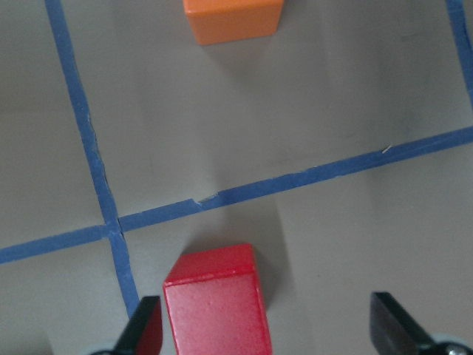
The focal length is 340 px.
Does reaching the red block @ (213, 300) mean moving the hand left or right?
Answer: left
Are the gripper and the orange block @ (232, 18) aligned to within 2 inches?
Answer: No.
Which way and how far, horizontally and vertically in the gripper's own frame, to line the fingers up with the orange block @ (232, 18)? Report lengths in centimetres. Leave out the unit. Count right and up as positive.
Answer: (-1.5, 13.7)
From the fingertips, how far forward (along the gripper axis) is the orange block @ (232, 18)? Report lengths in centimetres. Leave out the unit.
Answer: 3.4
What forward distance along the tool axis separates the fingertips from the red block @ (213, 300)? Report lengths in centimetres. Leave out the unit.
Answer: 1.1
